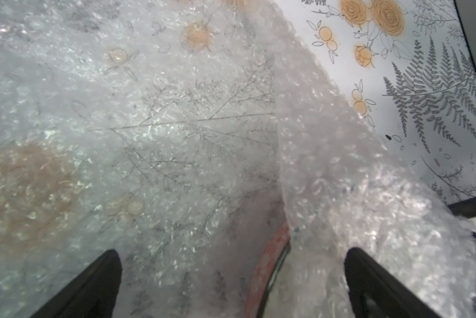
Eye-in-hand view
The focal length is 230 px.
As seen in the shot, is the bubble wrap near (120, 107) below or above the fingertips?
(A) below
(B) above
B
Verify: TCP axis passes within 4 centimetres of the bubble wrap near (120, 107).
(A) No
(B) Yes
A
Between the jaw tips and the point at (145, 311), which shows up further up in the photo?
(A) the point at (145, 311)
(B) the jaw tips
B
